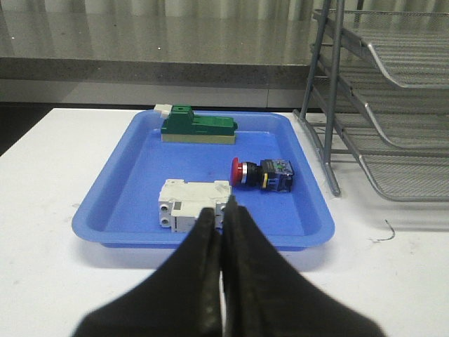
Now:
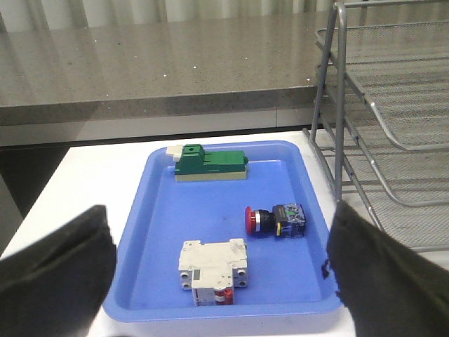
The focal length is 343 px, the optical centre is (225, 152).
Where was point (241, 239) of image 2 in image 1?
[227, 182]
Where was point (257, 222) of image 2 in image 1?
[244, 173]
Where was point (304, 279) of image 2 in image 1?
[289, 225]
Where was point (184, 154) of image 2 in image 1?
[172, 112]
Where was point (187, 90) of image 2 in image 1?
[181, 59]
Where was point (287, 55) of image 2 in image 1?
[282, 44]
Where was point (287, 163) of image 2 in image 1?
[276, 134]
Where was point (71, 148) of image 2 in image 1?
[54, 108]
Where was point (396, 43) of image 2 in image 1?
[389, 28]
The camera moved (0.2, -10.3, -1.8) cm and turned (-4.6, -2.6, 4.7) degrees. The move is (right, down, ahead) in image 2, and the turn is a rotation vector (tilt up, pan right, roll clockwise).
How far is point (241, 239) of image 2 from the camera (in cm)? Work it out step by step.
In image 1: (227, 182)
Lens distortion: small
Without the rotation = (227, 182) rotated by (4.6, 2.6, -4.7) degrees = (244, 154)
Disparity in y = 154 - 239 = -85 px
Pixels from centre = 154 - 152 = 2 px
Depth = (focal length * move down - pixels from centre * move ahead) / disparity = (343 * (-10.3) - 2 * (-1.8)) / (-85) = (-3532.9 - (-3.6)) / (-85) = -3529.3 / (-85) = 41.5 cm
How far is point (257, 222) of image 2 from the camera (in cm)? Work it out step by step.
In image 1: (244, 173)
Lens distortion: small
Without the rotation = (244, 173) rotated by (4.6, 2.6, -4.7) degrees = (260, 143)
Disparity in y = 143 - 222 = -79 px
Pixels from centre = 143 - 152 = -9 px
Depth = (focal length * move down - pixels from centre * move ahead) / disparity = (343 * (-10.3) - (-9) * (-1.8)) / (-79) = (-3532.9 - 16.2) / (-79) = -3549.1 / (-79) = 44.9 cm
